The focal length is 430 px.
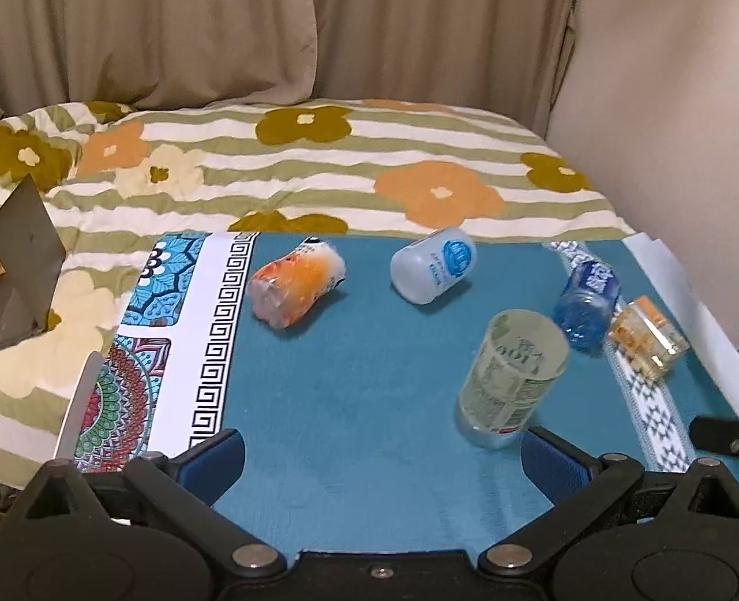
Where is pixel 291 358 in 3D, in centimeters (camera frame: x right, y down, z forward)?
(-6.9, 5.1, 37.3)

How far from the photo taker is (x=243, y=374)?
35.7 cm

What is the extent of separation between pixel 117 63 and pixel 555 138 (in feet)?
5.063

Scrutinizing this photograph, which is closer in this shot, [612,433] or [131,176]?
[612,433]

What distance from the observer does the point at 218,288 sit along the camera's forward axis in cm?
42.6

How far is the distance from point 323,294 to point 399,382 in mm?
108

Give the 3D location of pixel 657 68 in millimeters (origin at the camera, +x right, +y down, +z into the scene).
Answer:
(738, -629, 818)

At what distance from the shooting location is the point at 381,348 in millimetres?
389

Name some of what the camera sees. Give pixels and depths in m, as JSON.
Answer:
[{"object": "grey laptop", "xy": [17, 274], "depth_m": 0.509}, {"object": "blue label", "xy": [457, 258], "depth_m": 0.409}, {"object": "teal cloth", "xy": [363, 395], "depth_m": 0.353}, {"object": "green label", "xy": [510, 378], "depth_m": 0.264}, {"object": "flowered quilt", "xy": [334, 170], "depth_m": 0.941}]

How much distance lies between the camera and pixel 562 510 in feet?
0.224

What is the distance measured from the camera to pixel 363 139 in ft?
3.403

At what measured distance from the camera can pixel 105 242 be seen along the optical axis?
0.740 meters

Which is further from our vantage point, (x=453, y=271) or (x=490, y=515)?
(x=453, y=271)

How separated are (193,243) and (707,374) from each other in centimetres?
62.8

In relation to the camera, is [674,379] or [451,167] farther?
[451,167]

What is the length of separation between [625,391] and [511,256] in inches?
8.35

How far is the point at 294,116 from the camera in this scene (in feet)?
3.595

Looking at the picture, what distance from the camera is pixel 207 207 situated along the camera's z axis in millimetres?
842
